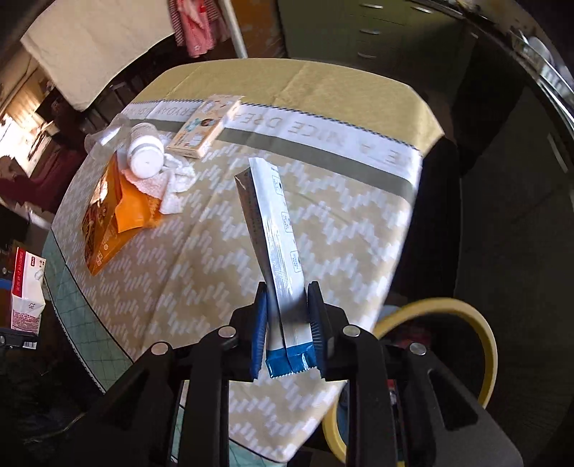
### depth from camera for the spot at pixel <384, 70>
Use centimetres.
119.8 cm.

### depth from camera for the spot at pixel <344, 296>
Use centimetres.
16.5 cm.

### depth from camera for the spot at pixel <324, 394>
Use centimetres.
14.0 cm.

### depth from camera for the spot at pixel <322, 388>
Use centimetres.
14.2 cm.

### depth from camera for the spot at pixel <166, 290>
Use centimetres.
18.7 cm.

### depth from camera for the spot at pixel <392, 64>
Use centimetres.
111.0 cm.

